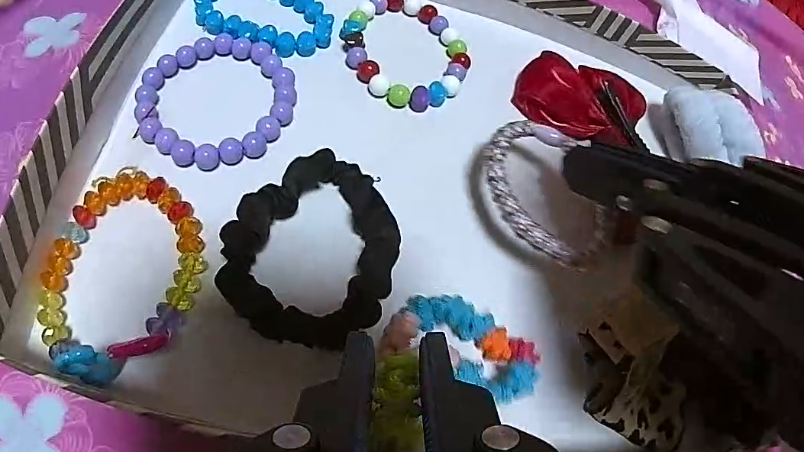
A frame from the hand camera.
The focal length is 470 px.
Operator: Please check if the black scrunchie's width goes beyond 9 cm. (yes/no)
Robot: no
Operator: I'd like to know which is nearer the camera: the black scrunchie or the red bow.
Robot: the black scrunchie
